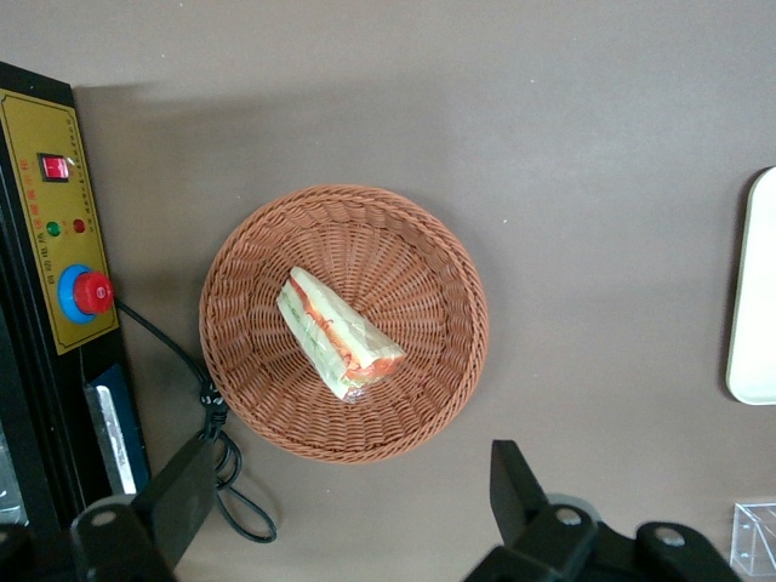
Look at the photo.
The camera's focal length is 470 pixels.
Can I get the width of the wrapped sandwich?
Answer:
It's about 0.064 m across.
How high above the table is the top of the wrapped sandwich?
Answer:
It reaches 0.132 m.
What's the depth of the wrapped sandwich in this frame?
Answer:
0.412 m, roughly.
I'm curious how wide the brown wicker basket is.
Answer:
roughly 0.289 m
